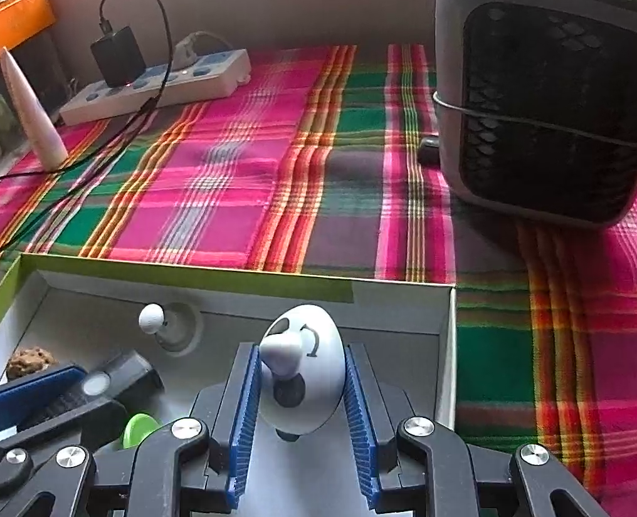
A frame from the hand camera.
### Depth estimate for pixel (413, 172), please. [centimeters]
Approx. 22.6 cm

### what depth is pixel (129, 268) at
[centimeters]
Approx. 16.6 cm

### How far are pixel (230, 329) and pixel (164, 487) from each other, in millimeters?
Approx. 114 mm

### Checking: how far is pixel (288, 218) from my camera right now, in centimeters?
Approx. 21.9 cm

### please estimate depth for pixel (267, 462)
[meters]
Approx. 0.131 m

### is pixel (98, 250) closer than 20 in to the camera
Yes

